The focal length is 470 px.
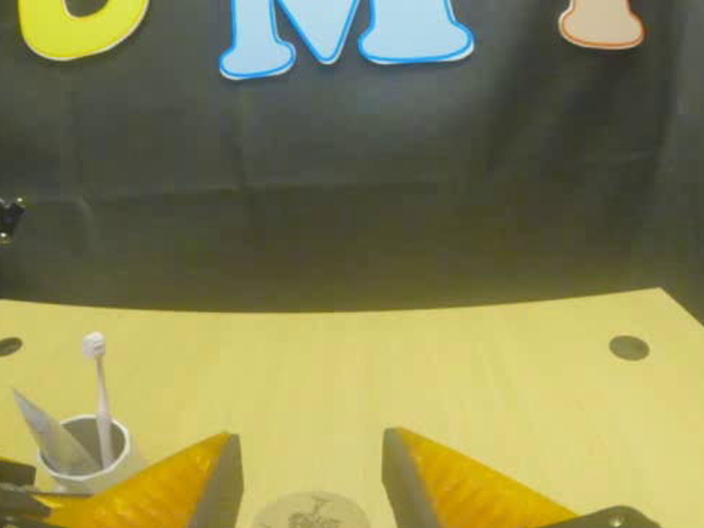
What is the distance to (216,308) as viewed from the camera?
73.5cm

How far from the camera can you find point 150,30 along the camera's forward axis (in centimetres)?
55.9

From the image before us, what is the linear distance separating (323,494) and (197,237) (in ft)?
1.63

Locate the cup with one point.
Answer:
(87, 455)

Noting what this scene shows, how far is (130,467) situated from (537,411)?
35.0cm

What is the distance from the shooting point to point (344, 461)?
1.166ft

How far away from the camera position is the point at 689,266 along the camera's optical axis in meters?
0.59

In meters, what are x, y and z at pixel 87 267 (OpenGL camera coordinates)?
(-0.470, -0.015, -0.723)

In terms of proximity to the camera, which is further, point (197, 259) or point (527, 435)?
point (197, 259)

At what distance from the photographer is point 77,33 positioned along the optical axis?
55.6 centimetres

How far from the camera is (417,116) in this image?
58.2 centimetres

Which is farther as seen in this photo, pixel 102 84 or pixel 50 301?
pixel 50 301

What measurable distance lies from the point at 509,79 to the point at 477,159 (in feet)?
0.44

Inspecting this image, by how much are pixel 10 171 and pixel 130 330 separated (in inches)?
16.93

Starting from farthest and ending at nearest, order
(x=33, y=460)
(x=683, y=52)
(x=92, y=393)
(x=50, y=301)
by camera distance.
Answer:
(x=50, y=301)
(x=683, y=52)
(x=92, y=393)
(x=33, y=460)

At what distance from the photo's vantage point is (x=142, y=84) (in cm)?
59.4

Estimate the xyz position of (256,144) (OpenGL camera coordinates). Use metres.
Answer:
(-0.135, 0.192, -0.621)

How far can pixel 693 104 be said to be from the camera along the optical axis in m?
0.50
